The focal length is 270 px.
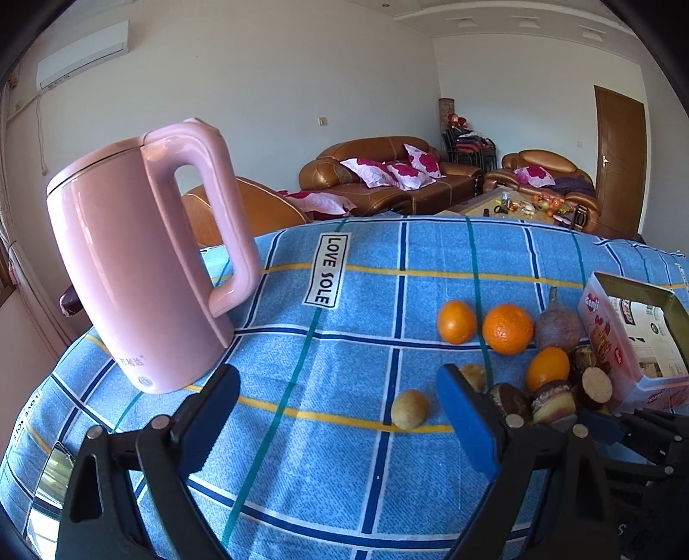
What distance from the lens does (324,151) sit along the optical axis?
2.30 meters

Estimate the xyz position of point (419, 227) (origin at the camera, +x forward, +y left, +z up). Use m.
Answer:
(0.284, -0.094, 0.076)

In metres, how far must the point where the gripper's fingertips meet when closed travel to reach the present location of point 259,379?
0.10

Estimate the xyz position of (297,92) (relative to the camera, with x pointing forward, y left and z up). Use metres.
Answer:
(1.875, 0.359, 1.853)

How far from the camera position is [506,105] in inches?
96.45

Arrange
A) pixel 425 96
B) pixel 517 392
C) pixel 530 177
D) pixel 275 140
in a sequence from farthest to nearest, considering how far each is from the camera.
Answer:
1. pixel 425 96
2. pixel 530 177
3. pixel 275 140
4. pixel 517 392

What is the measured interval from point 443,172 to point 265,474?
3.30m

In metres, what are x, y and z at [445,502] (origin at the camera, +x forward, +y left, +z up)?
(0.105, -0.062, -0.117)

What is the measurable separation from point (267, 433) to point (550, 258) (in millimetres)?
331

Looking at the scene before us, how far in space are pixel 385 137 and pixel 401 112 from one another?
2.328 ft

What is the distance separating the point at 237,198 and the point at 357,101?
115.78 inches

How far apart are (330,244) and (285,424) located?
19.5cm

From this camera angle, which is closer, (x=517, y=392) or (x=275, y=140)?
(x=517, y=392)

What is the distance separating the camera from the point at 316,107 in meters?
2.06

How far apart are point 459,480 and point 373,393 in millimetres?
89

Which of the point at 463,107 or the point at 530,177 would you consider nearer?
the point at 530,177

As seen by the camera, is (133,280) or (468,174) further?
(468,174)

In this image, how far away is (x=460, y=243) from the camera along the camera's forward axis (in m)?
0.26

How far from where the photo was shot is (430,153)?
2854mm

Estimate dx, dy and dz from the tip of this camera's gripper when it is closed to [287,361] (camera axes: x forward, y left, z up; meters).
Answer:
(0.085, 0.041, -0.021)

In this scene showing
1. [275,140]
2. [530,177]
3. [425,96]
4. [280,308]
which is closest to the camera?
[280,308]

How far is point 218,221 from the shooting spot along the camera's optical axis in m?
0.18

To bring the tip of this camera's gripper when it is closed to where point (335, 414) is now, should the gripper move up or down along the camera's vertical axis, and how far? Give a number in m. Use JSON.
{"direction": "down", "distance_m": 0.047}

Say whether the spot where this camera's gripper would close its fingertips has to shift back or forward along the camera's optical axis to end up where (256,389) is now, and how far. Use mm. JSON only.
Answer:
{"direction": "forward", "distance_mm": 62}

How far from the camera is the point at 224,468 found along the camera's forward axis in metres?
0.13

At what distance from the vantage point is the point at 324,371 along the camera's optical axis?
200mm

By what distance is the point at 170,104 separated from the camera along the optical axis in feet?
4.15
